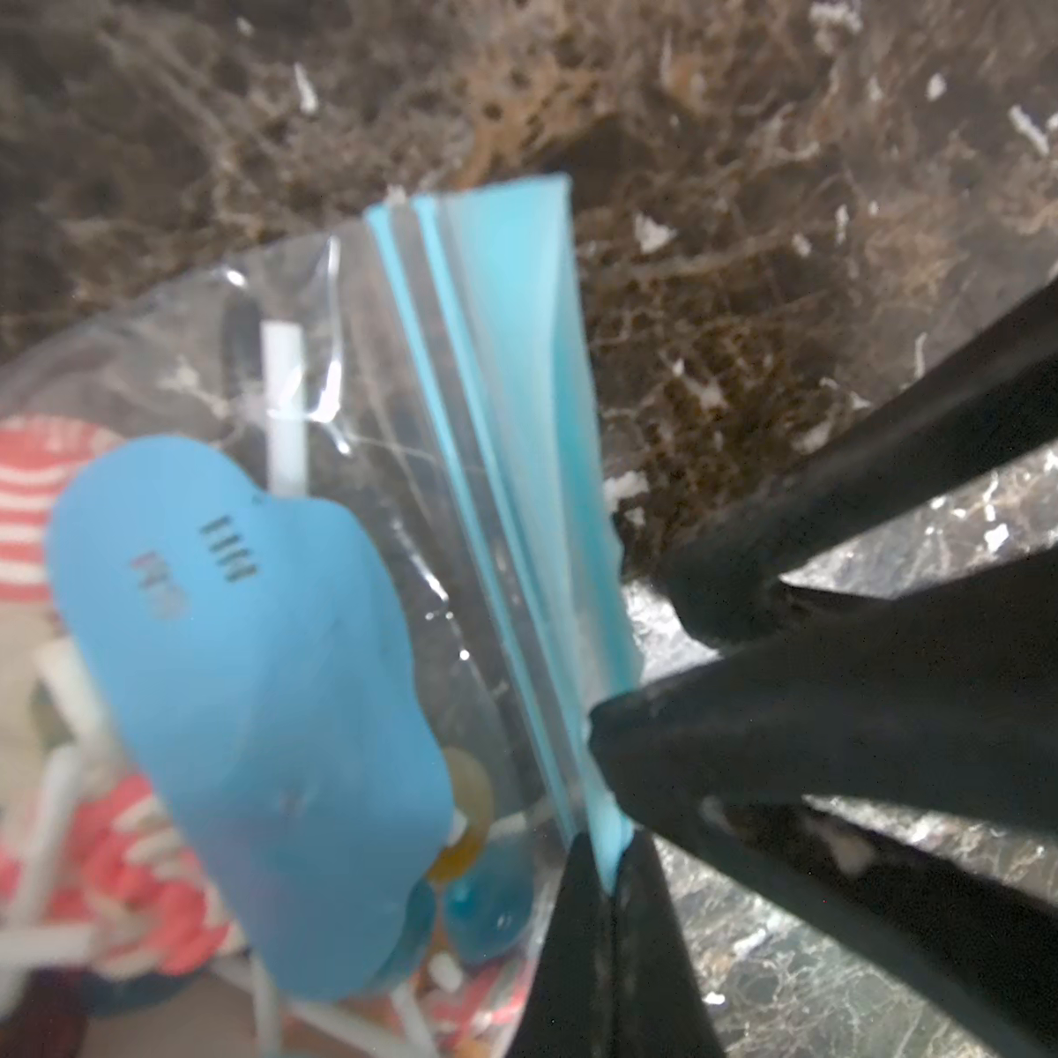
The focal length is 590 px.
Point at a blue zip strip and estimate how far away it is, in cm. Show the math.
Location: (379, 211)
Edge pixels: (374, 206), (570, 841)
Size in the image = √((570 - 374)² + (841 - 206)²) = 665 px
True size ≈ 8.5 cm
Distance = focal length × true size / size in the image = 590 × 8.5 / 665 = 7.5 cm
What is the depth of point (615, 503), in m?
0.09
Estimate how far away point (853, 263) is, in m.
0.09
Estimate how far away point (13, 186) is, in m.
0.06
